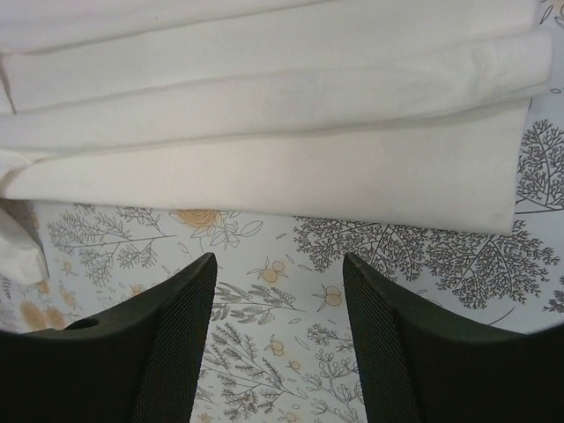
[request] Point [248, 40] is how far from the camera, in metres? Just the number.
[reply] 0.202
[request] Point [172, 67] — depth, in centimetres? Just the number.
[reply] 22.7
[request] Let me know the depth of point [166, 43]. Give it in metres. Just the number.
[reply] 0.223
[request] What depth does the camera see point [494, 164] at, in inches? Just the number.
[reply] 6.9
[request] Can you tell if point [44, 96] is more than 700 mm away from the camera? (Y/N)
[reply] N.
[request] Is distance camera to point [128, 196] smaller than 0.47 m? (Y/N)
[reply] Y.
